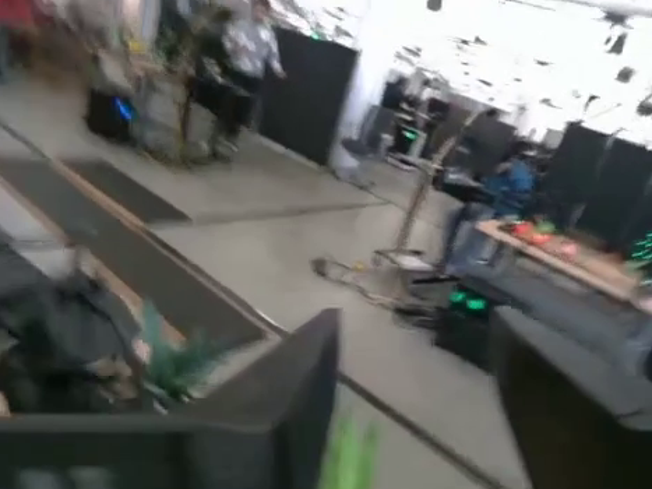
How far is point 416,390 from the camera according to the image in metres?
2.464

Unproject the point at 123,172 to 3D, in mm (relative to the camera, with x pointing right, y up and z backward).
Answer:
(-1754, 627, -4129)

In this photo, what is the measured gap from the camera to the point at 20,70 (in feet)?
15.800

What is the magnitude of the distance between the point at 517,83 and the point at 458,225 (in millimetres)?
1811

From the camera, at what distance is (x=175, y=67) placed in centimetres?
430.9

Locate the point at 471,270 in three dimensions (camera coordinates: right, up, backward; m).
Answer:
(1.024, -0.182, -3.101)

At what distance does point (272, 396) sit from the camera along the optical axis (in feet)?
0.214

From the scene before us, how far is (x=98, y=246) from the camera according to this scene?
297.0cm

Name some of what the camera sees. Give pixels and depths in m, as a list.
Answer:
- person [247, 46]: 4.316 m

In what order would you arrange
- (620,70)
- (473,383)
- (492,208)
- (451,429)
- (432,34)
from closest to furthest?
(451,429)
(473,383)
(492,208)
(620,70)
(432,34)

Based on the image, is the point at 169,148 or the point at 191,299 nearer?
the point at 191,299

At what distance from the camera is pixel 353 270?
3.671 m

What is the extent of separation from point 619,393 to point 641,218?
3745 millimetres

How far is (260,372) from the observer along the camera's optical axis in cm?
7.2

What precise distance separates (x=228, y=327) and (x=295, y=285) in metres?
0.764

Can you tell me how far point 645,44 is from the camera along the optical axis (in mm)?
3529

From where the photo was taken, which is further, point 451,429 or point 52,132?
point 52,132

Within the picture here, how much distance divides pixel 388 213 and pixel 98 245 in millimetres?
3111
